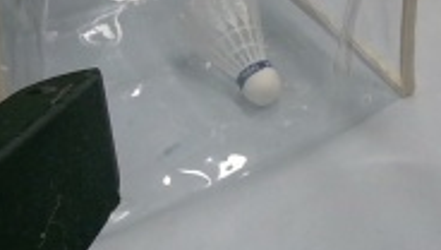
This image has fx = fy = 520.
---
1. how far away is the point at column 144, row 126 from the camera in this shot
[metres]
0.344 meters
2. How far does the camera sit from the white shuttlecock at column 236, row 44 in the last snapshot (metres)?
0.340 meters
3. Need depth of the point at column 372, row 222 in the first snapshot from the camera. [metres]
0.277 meters
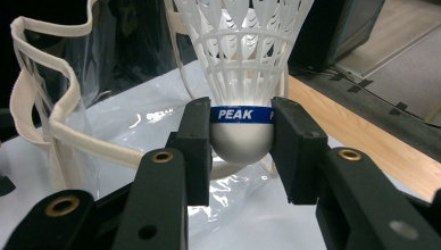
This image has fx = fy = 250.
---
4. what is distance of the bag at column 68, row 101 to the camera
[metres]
0.153 meters
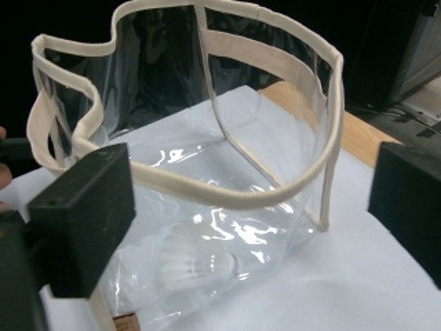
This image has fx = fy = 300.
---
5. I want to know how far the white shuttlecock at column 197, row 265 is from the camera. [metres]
0.318 meters
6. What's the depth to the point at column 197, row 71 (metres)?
0.364 meters
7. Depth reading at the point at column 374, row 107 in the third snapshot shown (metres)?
1.601 meters
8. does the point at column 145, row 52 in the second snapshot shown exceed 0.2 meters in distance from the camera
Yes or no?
yes
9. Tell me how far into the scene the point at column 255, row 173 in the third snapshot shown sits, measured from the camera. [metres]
0.404 meters
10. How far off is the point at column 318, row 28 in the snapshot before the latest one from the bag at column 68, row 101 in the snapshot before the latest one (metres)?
1.582 meters
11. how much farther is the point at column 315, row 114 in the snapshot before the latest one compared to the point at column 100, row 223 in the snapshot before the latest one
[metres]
0.386 meters
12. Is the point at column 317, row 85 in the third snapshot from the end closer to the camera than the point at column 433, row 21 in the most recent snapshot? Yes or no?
yes
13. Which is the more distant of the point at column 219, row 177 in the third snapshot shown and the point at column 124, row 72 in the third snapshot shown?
the point at column 219, row 177 in the third snapshot shown
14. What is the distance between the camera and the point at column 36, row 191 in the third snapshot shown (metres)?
0.414 meters
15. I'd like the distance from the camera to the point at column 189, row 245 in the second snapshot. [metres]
0.284 meters
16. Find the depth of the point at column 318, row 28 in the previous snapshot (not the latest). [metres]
1.462 meters
